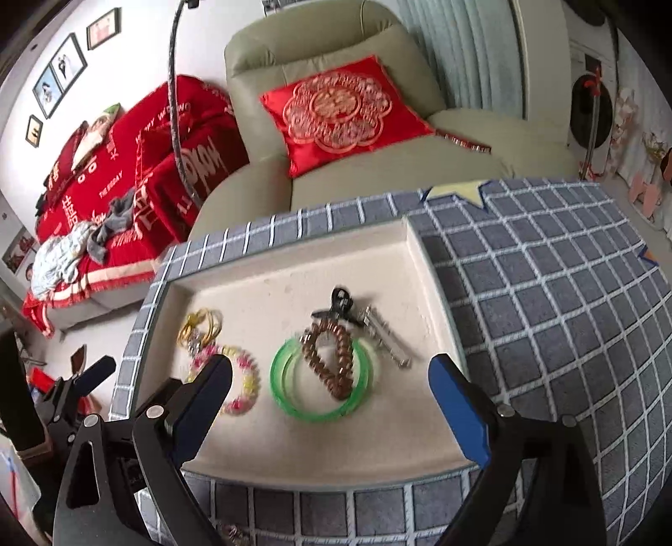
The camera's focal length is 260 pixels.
Question: i need the depth for pixel column 216, row 384
Answer in cm. Number only.
Answer: 9.4

Question: Depth to pixel column 175, row 309, please. Answer in cm. Number only.
Answer: 28.3

Question: distance from camera to pixel column 258, row 466, in cm? Number only.
Answer: 15.9

Question: As seen in the photo, which lies farther from the camera: pixel column 225, row 235 or pixel column 496, row 188?
Answer: pixel column 225, row 235

